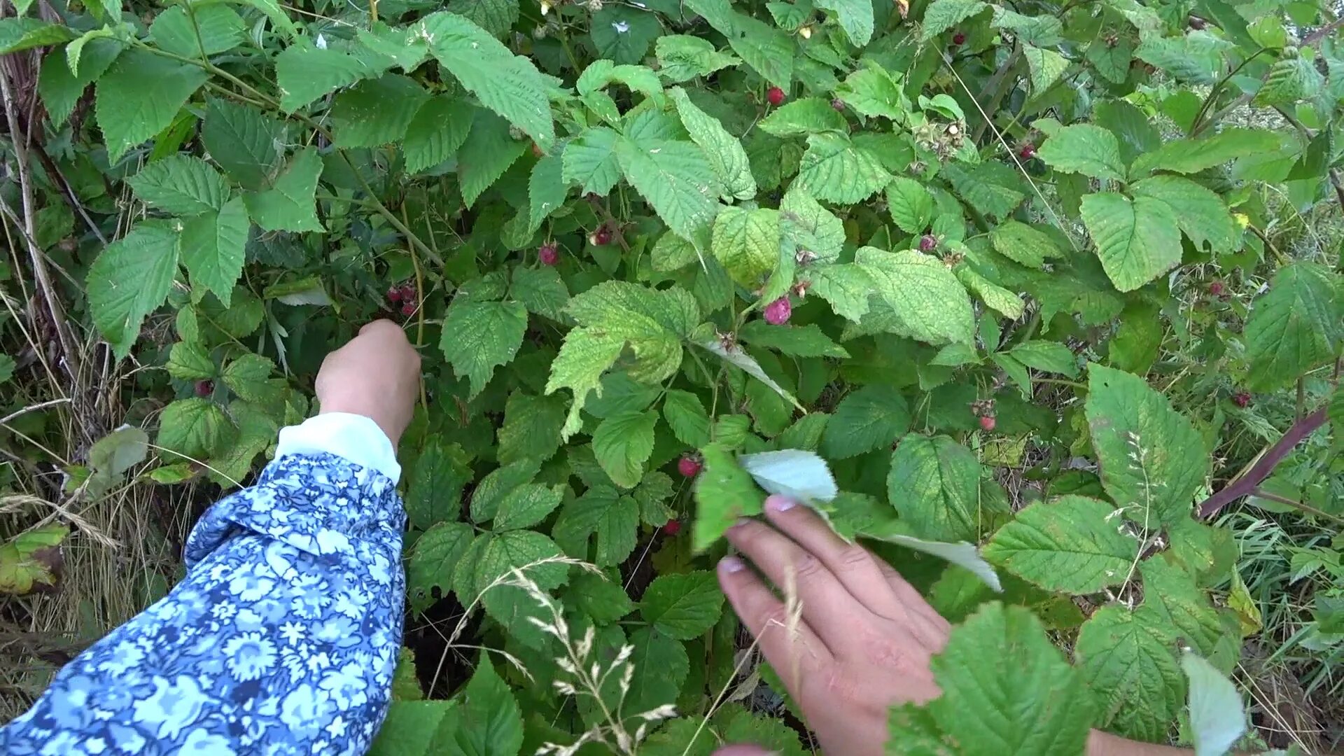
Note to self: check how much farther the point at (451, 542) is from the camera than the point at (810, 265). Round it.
That's about 11 cm.
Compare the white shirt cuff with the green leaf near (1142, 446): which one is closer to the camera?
Should be the green leaf.
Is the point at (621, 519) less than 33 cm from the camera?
no
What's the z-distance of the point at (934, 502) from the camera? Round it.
Depth: 50 cm.
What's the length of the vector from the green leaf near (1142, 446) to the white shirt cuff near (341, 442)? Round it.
approx 48 cm
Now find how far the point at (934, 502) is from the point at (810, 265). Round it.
Close to 15 cm.
